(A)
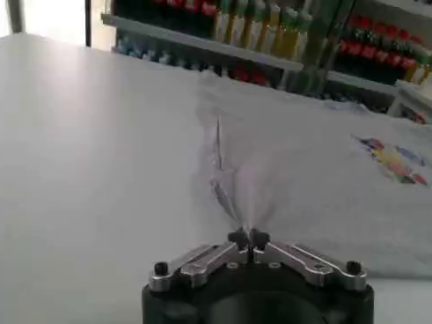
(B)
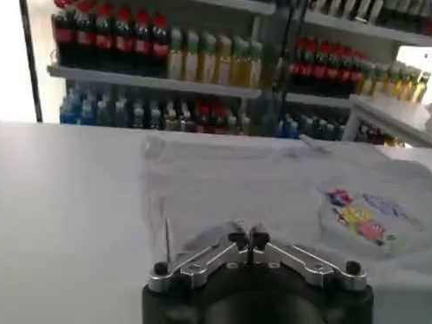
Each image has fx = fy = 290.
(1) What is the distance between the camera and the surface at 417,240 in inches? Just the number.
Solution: 14.9
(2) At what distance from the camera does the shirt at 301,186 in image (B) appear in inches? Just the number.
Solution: 18.6
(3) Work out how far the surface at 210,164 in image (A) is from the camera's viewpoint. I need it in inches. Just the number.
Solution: 13.0
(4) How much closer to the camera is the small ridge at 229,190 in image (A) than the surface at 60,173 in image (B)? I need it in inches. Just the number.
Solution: 4.8
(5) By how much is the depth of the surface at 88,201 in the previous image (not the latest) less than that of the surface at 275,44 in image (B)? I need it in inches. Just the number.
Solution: 39.4
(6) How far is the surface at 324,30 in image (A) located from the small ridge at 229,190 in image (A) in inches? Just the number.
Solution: 45.4
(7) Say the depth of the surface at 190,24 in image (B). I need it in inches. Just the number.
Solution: 59.0
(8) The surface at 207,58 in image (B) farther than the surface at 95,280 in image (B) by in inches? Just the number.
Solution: 39.3
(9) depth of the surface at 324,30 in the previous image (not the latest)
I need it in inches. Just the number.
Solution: 46.7
